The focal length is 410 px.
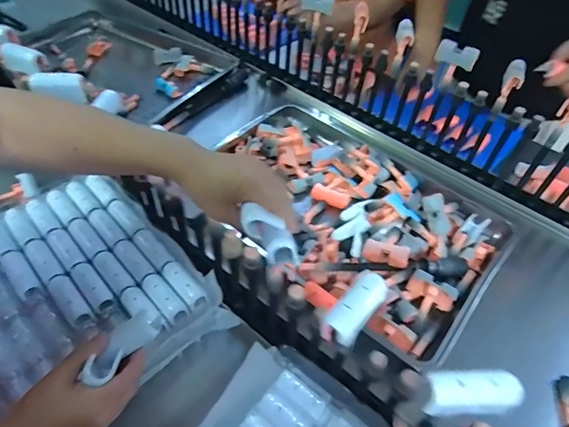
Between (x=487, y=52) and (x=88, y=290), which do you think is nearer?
(x=88, y=290)

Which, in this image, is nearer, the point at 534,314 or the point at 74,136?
the point at 74,136

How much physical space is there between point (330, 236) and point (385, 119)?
0.392 meters

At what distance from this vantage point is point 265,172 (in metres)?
0.424

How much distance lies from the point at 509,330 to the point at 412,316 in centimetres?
47.0

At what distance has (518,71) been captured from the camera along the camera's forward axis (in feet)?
2.487

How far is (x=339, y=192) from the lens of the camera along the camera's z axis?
0.848 metres

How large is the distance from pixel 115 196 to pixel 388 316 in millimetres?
479

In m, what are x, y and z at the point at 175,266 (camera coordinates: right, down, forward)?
(-0.153, 0.074, 0.580)

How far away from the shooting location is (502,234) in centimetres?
79.8

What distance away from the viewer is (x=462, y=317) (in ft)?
2.090

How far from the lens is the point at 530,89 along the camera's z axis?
2.628 feet

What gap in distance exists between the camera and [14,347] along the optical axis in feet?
1.650

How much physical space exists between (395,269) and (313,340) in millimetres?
235

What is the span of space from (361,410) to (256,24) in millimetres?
989

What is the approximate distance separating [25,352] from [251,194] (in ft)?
1.141

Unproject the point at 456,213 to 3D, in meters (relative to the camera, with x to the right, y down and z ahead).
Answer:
(0.337, -0.001, 0.805)

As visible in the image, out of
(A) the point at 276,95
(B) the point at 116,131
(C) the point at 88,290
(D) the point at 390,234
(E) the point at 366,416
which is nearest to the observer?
(B) the point at 116,131

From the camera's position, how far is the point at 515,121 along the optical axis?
802 millimetres

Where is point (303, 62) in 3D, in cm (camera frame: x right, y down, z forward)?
(5.1, -39.7, 108.4)

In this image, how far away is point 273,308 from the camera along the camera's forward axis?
22.37 inches

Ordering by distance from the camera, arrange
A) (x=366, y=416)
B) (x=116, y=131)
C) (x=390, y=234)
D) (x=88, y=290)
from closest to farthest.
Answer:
(x=116, y=131), (x=366, y=416), (x=88, y=290), (x=390, y=234)

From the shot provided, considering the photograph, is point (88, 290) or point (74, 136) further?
point (88, 290)
